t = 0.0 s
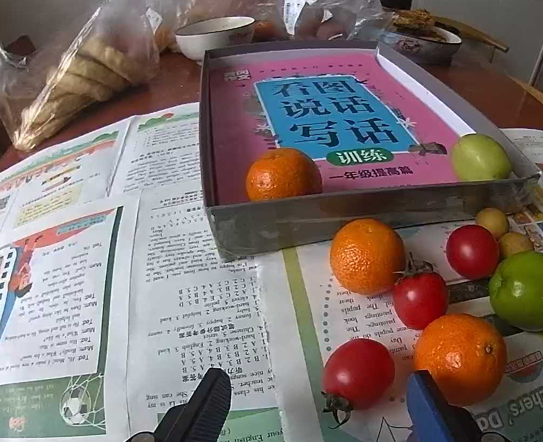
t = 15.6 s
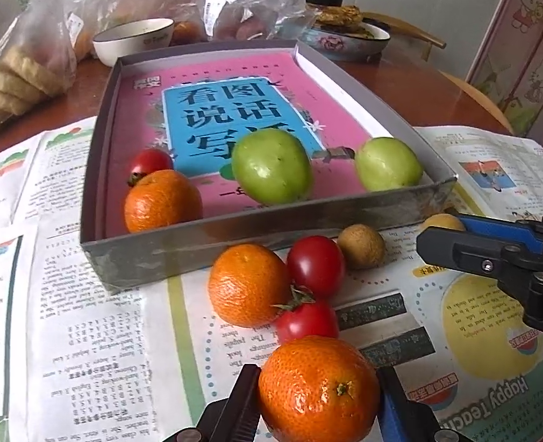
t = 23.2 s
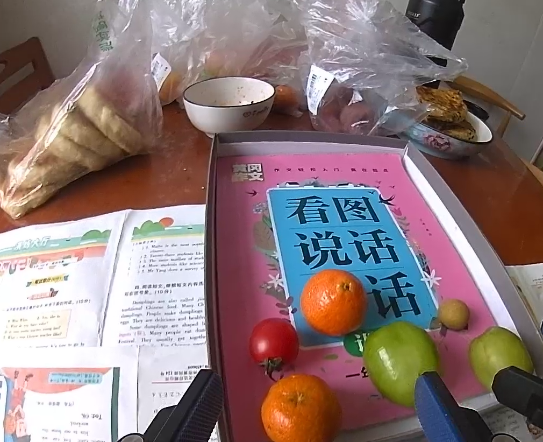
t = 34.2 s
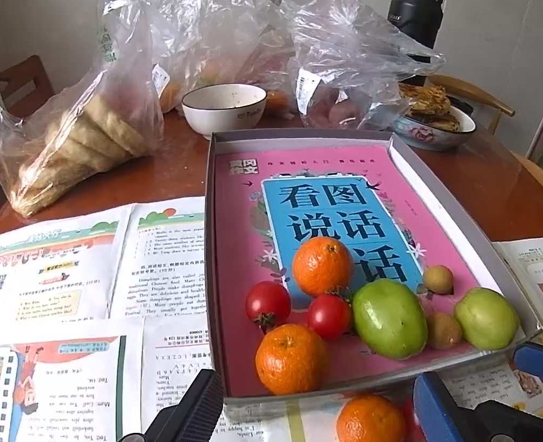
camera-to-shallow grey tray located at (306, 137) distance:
0.395m
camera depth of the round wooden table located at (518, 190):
0.410m
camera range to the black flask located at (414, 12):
0.484m
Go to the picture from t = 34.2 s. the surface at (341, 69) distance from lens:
0.399m
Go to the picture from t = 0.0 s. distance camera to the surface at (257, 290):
0.174m
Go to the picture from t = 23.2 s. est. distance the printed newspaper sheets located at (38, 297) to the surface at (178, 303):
0.133m
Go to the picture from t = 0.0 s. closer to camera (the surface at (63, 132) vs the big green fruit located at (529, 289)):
the big green fruit located at (529, 289)
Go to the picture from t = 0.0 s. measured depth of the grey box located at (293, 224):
0.176m
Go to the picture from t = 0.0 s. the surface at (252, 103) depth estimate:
0.309m
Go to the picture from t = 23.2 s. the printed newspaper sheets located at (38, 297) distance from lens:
0.229m
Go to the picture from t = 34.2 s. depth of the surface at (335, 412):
0.172m
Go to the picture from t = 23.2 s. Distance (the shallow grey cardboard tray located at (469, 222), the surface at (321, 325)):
0.181m
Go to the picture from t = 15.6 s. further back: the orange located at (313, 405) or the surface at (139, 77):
the surface at (139, 77)
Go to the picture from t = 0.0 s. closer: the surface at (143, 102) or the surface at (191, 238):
the surface at (191, 238)
